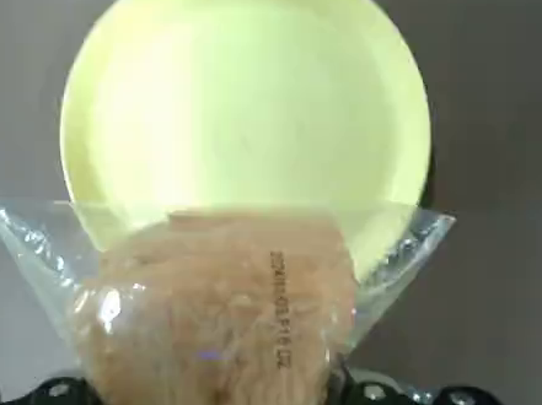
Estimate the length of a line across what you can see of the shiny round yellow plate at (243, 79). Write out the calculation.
True span ≈ 17.7 cm
Edges: (69, 79), (420, 79)
Apparent span = 420 − 69 = 351 px
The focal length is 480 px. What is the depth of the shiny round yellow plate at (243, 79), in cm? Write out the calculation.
Depth = focal length × true span / apparent span = 480 × 17.7 / 351 = 24.2 cm
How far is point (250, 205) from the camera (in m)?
0.26
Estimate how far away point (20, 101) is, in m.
0.26
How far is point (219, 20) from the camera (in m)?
0.25
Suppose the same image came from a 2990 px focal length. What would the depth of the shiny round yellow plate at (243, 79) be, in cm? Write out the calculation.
Depth = focal length × true span / apparent span = 2990 × 17.7 / 351 = 150.8 cm
